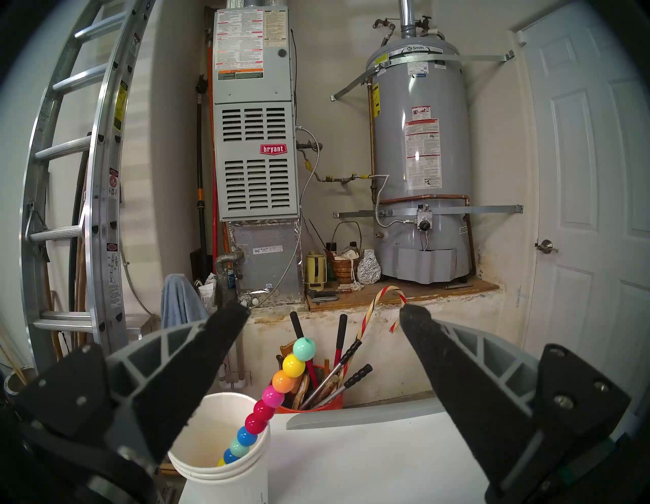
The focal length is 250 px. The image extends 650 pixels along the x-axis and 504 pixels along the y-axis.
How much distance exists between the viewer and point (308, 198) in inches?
72.30

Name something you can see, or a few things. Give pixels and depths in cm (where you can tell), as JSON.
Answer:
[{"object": "orange bucket", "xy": [309, 405]}, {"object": "bead string", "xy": [271, 395]}, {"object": "white paper cup", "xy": [224, 487], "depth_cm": 15.1}]

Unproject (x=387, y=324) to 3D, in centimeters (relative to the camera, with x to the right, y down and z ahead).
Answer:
(33.3, 38.1, 125.6)

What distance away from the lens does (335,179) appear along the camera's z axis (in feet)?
5.745

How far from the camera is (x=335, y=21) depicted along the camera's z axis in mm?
1688

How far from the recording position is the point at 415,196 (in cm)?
132.7

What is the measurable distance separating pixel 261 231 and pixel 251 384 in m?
0.781

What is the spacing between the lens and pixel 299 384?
3.400 ft

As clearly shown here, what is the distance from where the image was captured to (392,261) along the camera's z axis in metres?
1.488

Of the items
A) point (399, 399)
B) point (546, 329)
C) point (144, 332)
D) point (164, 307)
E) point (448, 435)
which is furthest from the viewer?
point (399, 399)

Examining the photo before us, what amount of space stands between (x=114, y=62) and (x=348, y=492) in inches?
50.96

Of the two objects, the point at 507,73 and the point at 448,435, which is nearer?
the point at 448,435

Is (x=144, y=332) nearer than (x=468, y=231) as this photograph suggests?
Yes

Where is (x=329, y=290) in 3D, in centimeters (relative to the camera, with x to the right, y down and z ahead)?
(3.4, 21.5, 132.2)

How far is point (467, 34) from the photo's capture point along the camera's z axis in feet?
4.297

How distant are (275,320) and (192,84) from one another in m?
1.527

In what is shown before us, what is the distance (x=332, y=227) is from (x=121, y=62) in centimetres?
155.0

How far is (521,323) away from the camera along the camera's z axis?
122.7 cm
